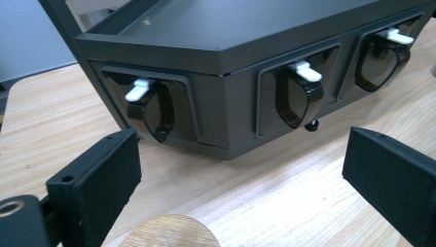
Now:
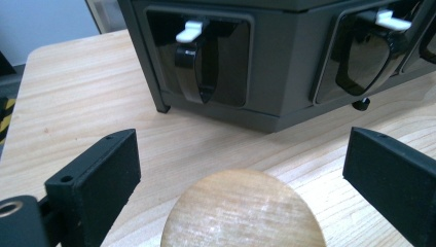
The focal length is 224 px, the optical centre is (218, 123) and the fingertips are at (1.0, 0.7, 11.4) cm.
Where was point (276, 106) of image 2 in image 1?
[224, 141]
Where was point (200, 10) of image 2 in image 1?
[144, 72]
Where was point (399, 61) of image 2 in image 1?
[330, 93]
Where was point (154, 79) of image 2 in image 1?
[121, 118]
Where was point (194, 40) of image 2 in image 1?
[141, 98]
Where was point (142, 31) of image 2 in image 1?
[102, 83]
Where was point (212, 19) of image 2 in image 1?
[155, 78]
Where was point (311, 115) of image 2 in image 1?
[260, 143]
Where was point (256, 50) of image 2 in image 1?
[197, 101]
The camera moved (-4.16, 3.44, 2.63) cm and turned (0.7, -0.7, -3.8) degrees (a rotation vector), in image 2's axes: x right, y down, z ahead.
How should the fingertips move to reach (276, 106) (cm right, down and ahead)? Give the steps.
In image 1: (224, 141)
Lens distortion: small
With the camera's turn undone = (224, 141) rotated by (-0.7, 0.7, 3.8) degrees = (225, 144)
Disparity in x = 225 - 276 = -51 px
Pixels from centre = 225 - 218 = 7 px
Depth = (focal length × move right - pixels from centre × move ahead) / disparity = (224 × (-4.16) - 7 × 2.63) / (-51) = (-931.84 - 18.41) / (-51) = -950.25 / (-51) = 18.6 cm
Right of the camera = (x - centre x) × depth / focal length = (276 - 218) × 18.6 / 224 = 4.8 cm
Down from the camera = (y - centre y) × depth / focal length = (106 - 123) × 18.6 / 224 = -1.4 cm
Offset = (right, down, depth) - fingertips = (4.8, -1.4, 18.6) - (1.0, 0.7, 11.4) = (3.8, -2.1, 7.2) cm
Between the fingers? no
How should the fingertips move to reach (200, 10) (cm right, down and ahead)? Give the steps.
In image 1: (144, 72)
Lens distortion: small
With the camera's turn undone = (144, 72) rotated by (-0.7, 0.7, 3.8) degrees = (151, 70)
Disparity in y = 70 - 10 = 60 px
Pixels from centre = 70 - 123 = -53 px
Depth = (focal length × move down - pixels from centre × move ahead) / disparity = (224 × 3.44 - (-53) × 2.63) / 60 = (770.56 - (-139.39)) / 60 = 909.95 / 60 = 15.2 cm
Right of the camera = (x - centre x) × depth / focal length = (200 - 218) × 15.2 / 224 = -1.2 cm
Down from the camera = (y - centre y) × depth / focal length = (10 - 123) × 15.2 / 224 = -7.7 cm
Offset = (right, down, depth) - fingertips = (-1.2, -7.7, 15.2) - (1.0, 0.7, 11.4) = (-2.2, -8.4, 3.8) cm
Between the fingers? no
